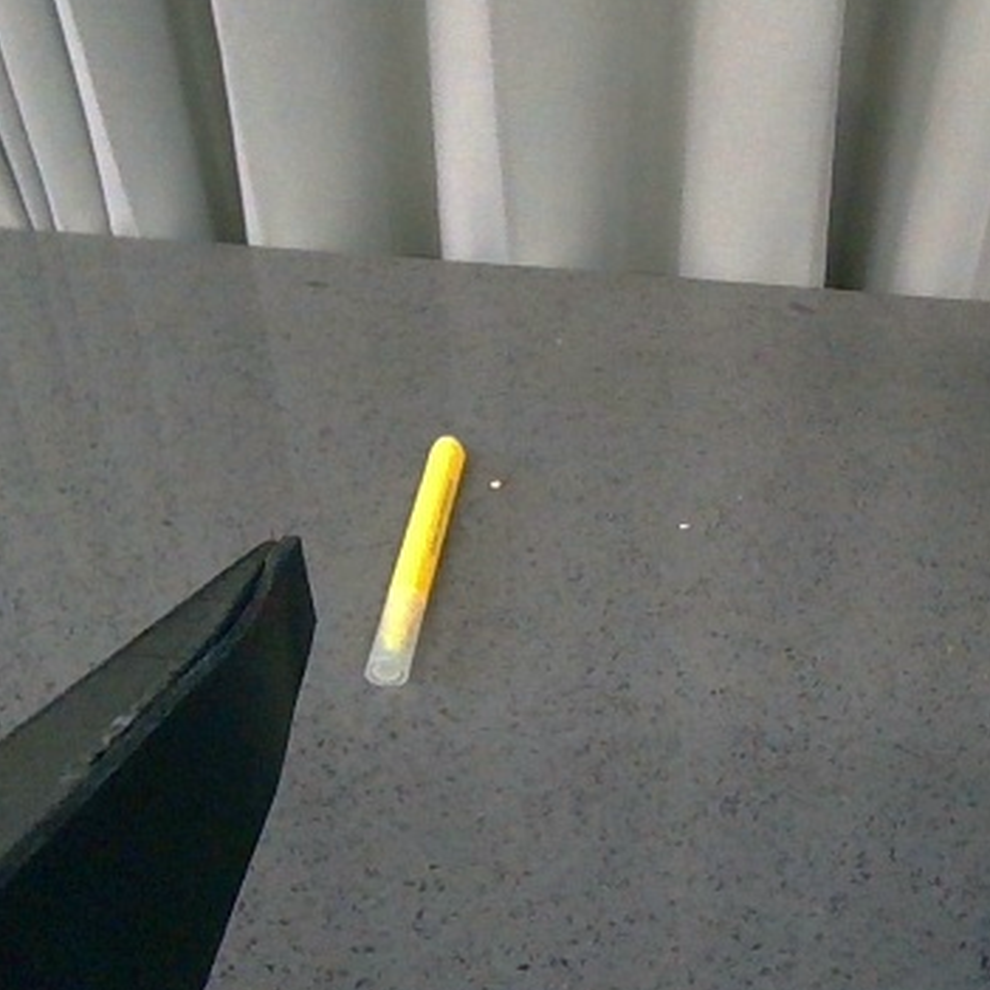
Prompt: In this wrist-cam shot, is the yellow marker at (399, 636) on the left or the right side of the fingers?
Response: The yellow marker at (399, 636)? left.

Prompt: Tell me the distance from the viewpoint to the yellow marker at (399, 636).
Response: Estimated at 41.9 cm.

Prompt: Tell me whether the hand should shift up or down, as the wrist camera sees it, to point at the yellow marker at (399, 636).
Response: That's a move down.

